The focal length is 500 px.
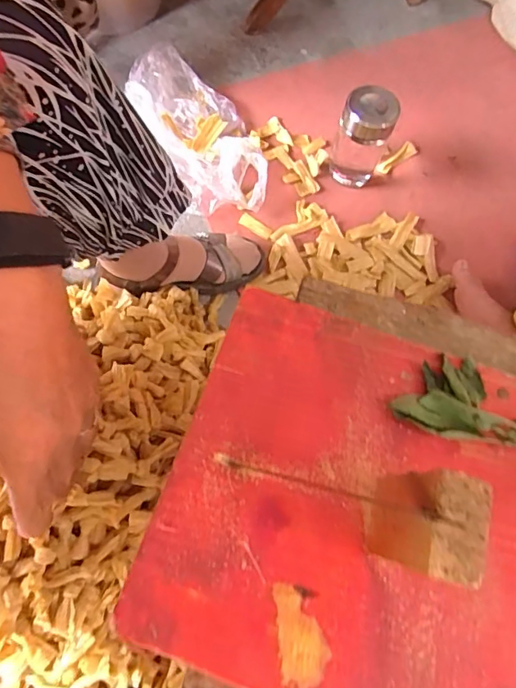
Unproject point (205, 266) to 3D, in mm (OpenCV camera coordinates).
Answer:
(-75, -112, 692)

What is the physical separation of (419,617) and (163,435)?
39.1 centimetres

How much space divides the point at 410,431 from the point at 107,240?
372 millimetres

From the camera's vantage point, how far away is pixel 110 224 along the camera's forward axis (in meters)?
0.468

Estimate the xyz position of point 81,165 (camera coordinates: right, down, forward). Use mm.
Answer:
(-142, -145, 388)

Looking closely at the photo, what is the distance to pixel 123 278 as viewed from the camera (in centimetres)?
63.6

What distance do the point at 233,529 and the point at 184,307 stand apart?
49.3 centimetres

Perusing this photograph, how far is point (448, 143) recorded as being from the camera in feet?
2.717

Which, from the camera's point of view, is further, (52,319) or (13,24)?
(13,24)

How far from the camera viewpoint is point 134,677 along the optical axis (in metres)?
0.559

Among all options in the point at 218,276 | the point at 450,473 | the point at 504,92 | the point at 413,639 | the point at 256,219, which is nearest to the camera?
the point at 450,473

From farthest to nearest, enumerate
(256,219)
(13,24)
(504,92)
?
(504,92) → (256,219) → (13,24)

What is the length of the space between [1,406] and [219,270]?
1.596 feet

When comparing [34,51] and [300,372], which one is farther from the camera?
[34,51]

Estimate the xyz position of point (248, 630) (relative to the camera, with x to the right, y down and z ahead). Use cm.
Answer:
(-0.4, 11.8, 22.5)

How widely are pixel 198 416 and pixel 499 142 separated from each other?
819 millimetres

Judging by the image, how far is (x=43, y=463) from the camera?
0.254m

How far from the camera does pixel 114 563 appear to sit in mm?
544

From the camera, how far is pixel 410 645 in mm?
226

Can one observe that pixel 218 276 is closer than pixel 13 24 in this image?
No

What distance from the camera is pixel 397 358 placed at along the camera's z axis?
0.861ft

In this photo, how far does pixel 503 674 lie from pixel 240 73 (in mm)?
889

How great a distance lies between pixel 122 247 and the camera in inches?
21.11
